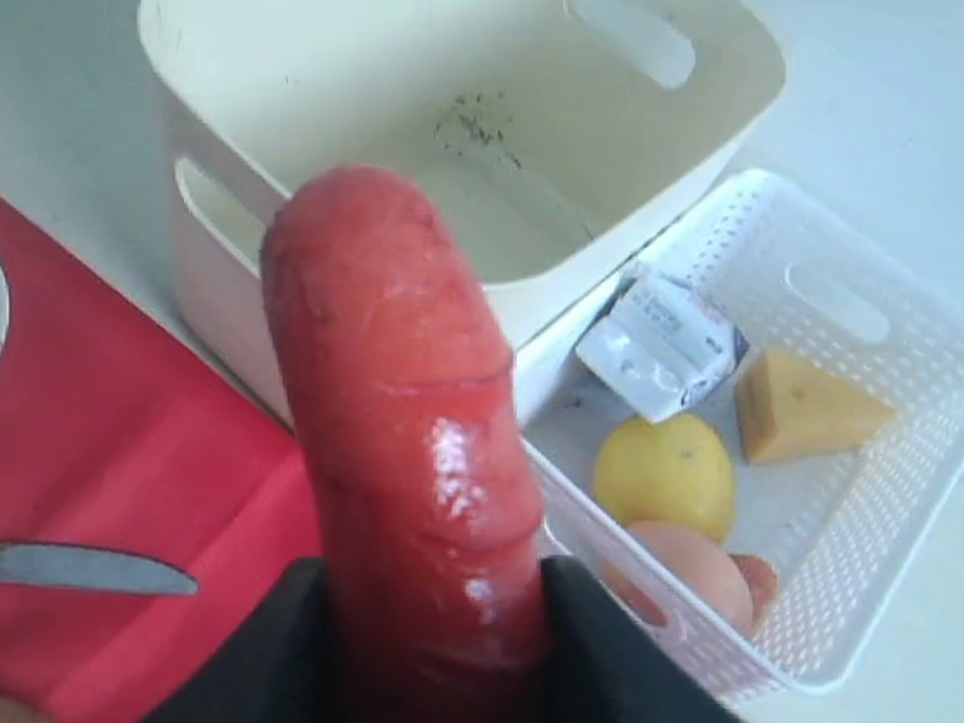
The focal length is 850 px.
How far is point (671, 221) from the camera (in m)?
0.367
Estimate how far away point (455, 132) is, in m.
0.504
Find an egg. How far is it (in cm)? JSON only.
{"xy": [711, 569], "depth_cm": 30.8}
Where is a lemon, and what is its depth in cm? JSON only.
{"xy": [663, 475], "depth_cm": 34.2}
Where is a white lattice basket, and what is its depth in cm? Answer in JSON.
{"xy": [850, 451], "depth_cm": 43.6}
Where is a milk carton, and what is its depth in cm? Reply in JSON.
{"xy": [663, 345], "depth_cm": 33.9}
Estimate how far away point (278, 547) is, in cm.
33.4
